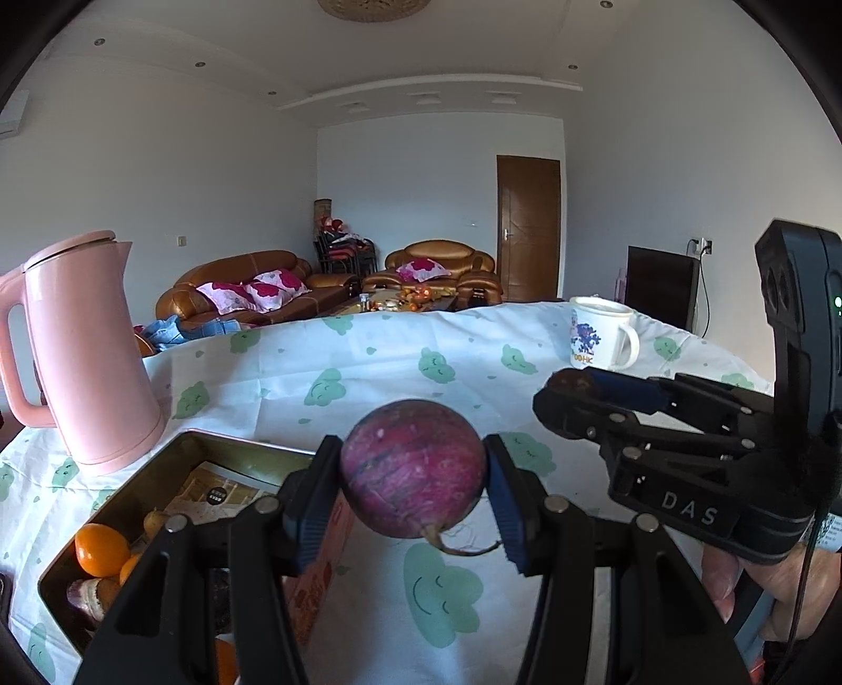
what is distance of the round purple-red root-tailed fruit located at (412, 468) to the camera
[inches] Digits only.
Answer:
3.6
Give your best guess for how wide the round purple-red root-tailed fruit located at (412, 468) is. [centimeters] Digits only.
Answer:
4.9
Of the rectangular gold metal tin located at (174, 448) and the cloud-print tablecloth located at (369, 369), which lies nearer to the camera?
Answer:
rectangular gold metal tin
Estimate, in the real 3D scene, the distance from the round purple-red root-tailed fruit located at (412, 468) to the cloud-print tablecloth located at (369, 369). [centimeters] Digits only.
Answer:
32.5
